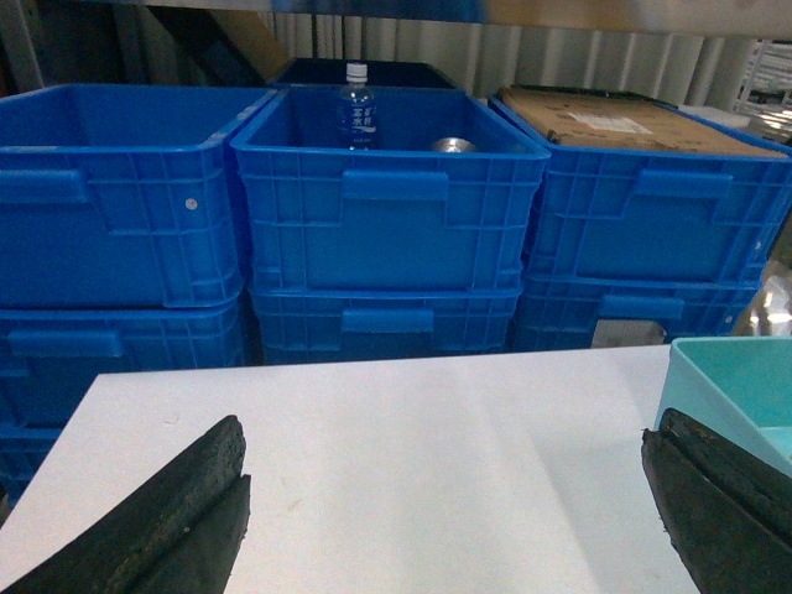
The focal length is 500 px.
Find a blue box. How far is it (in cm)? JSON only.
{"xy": [400, 217], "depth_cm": 51.7}
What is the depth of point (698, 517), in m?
0.088
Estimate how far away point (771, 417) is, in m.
0.467
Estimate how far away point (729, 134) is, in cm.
69.1
